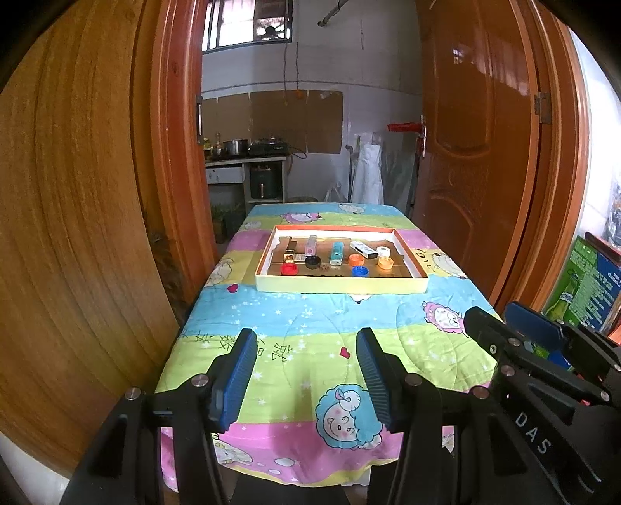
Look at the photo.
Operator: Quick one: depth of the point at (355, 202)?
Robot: 1.762 metres.
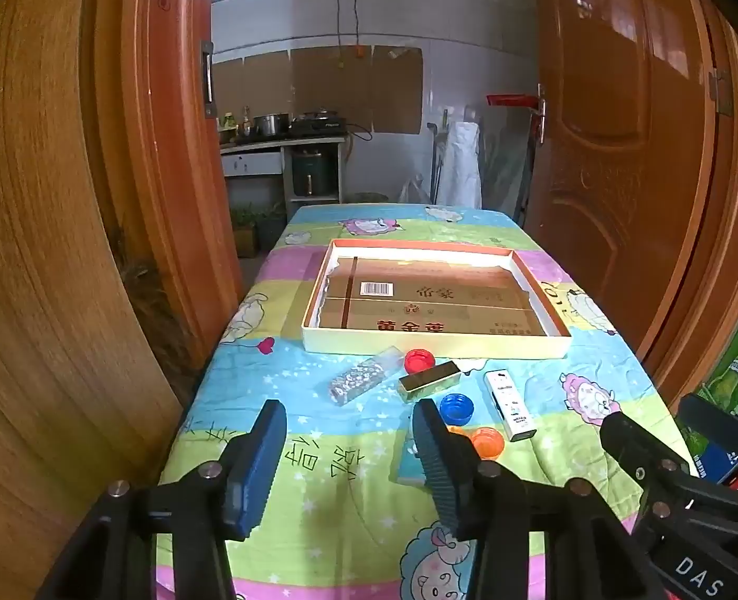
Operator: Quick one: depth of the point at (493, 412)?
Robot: 0.268 metres.
